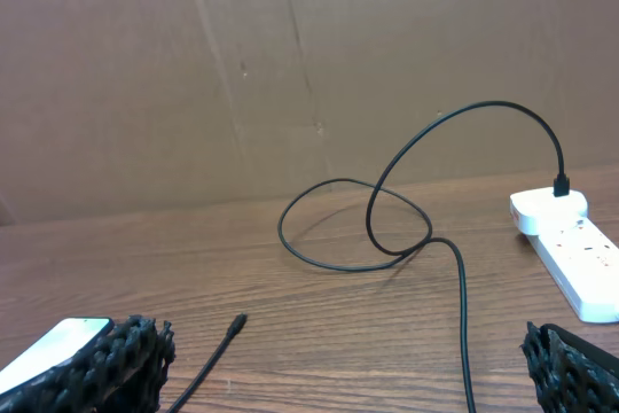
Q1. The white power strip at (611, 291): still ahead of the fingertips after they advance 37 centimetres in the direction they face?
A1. Nope.

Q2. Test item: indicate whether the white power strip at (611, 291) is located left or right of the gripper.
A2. Right for the white power strip at (611, 291).

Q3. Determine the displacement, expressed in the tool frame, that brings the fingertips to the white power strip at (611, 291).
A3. Move 20.9 centimetres right, 11.9 centimetres down and 17.5 centimetres forward.

